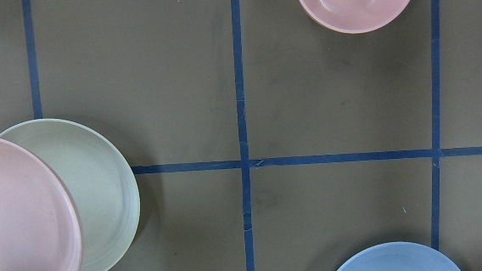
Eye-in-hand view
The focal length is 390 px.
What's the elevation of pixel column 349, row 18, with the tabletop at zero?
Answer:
Measured up from the tabletop, pixel column 349, row 18 is at 1.9 cm.
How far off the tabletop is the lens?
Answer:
The lens's height over the tabletop is 48.5 cm.
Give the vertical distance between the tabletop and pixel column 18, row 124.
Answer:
Pixel column 18, row 124 is 2.5 cm above the tabletop.
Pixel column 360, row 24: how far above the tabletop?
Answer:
Pixel column 360, row 24 is 3.5 cm above the tabletop.
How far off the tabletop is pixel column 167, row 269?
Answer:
Pixel column 167, row 269 is 0.0 cm above the tabletop.
